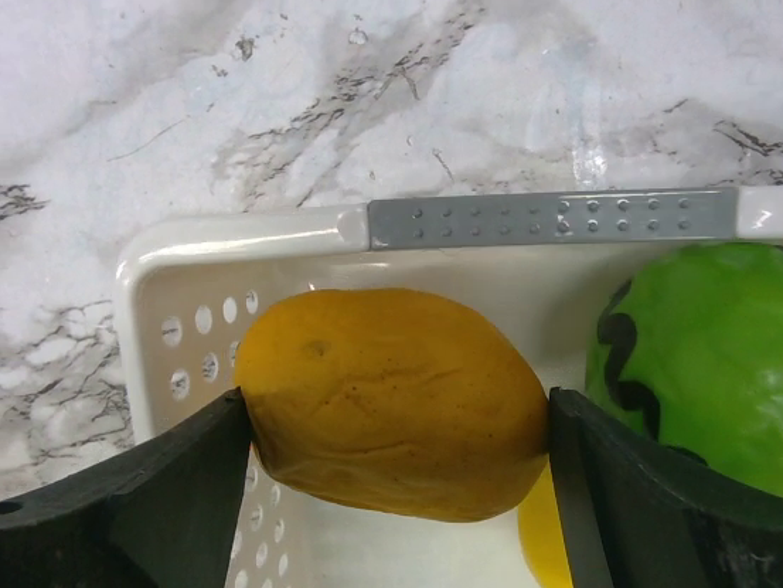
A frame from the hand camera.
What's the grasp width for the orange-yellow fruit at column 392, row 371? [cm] 7.8 centimetres
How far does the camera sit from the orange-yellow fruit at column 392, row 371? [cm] 12.9 centimetres
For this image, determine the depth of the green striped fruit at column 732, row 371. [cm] 12.8 centimetres
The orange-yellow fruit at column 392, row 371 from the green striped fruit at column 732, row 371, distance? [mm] 79 millimetres
